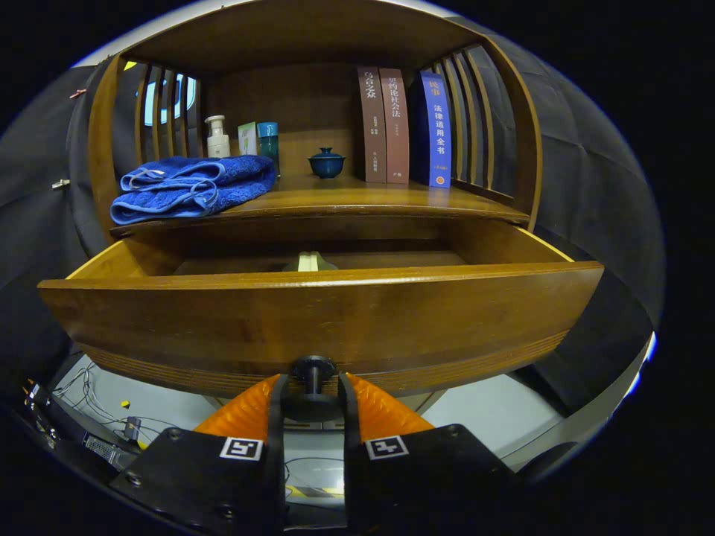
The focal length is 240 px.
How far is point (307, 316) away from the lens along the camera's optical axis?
0.384 feet

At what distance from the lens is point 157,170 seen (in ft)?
0.65

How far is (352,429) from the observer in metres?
0.07

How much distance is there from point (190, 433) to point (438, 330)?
5.29 inches

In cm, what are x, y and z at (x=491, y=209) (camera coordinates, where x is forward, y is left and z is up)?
(25.5, -16.4, 8.1)

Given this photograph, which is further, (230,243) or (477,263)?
(230,243)

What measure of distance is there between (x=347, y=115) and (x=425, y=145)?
0.734 feet

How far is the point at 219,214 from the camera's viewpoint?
20.7 centimetres

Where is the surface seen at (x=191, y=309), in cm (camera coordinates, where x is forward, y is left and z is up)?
(10.6, 8.7, -2.5)

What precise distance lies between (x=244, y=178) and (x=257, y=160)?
1.81 inches

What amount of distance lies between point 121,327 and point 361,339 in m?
0.17

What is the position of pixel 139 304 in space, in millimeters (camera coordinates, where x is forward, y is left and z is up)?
(99, 126, -23)

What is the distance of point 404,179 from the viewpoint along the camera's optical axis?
39.7 centimetres

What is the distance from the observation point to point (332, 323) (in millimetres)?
121

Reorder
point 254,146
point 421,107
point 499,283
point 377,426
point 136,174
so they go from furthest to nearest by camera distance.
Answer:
point 254,146, point 421,107, point 136,174, point 499,283, point 377,426

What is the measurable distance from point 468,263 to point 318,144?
1.383 ft

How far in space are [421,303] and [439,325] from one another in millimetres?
24

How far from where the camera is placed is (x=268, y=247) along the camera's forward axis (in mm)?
391

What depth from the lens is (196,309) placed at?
0.349ft

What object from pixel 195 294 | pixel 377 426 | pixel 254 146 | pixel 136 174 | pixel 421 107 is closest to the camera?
pixel 377 426

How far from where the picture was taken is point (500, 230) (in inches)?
11.16

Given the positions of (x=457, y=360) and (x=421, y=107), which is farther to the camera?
(x=421, y=107)

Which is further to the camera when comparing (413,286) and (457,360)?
(457,360)
